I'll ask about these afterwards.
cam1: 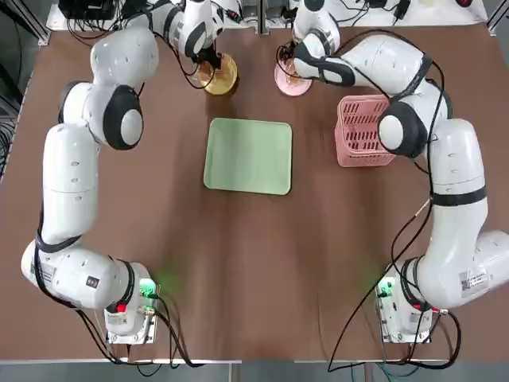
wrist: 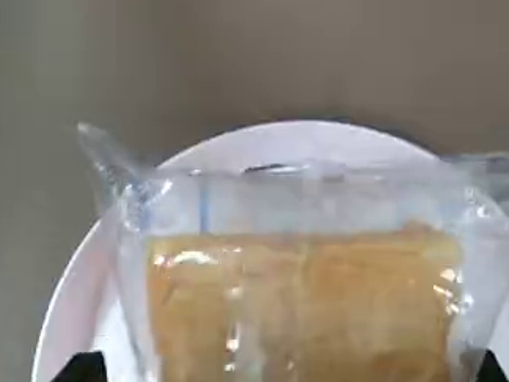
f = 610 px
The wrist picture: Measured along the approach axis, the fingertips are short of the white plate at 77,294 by six centimetres.
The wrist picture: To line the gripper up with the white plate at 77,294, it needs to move eight centimetres to the left.
